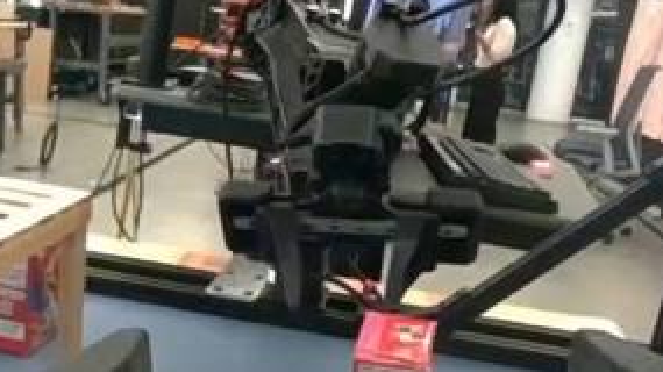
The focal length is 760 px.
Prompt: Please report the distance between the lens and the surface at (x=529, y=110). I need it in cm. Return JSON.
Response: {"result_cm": 499.9}

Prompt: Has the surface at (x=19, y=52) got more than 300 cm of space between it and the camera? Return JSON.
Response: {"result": true}

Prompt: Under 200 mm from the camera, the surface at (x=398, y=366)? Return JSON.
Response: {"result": false}

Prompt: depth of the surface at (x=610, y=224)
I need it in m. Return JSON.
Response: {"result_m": 0.688}

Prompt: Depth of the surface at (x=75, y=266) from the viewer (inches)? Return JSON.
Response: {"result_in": 18.3}

